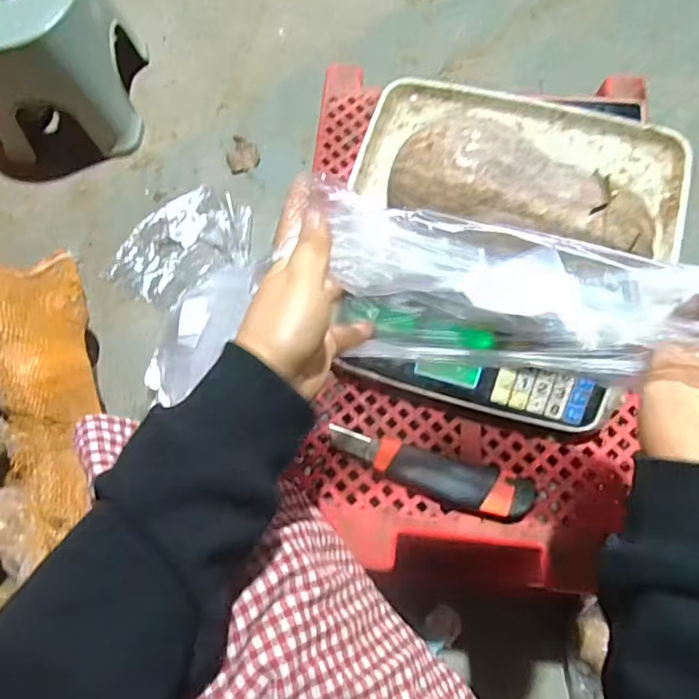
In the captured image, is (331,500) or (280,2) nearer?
(331,500)

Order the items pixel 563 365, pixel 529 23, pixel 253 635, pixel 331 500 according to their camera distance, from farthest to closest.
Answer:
pixel 529 23, pixel 331 500, pixel 563 365, pixel 253 635

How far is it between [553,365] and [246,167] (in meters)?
0.732

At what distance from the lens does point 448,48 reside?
1.019 metres

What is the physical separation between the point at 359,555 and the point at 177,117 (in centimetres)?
81.1

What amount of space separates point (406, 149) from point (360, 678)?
0.367 meters

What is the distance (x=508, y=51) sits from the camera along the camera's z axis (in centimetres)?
102.4

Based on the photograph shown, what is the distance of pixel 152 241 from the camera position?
2.940 feet

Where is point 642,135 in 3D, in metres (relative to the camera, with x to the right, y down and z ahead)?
(0.261, -0.190, 0.488)

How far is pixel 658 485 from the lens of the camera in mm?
292

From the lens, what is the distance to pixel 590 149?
0.493 m

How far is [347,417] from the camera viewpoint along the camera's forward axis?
0.509 m

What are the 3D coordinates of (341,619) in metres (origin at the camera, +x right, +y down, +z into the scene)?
(-0.006, 0.186, 0.364)

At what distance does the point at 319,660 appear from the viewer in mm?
336

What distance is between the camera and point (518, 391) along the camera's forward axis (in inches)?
19.07

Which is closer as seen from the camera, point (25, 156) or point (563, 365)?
point (563, 365)

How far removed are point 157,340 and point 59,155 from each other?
13.39 inches

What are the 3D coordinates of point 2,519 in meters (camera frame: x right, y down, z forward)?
(-0.461, 0.226, 0.691)

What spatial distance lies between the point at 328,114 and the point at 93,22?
18.10 inches

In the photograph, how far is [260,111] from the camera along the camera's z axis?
37.41 inches

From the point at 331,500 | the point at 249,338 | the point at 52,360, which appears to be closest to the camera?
the point at 249,338

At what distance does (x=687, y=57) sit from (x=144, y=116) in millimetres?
951

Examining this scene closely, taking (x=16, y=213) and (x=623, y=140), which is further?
(x=16, y=213)
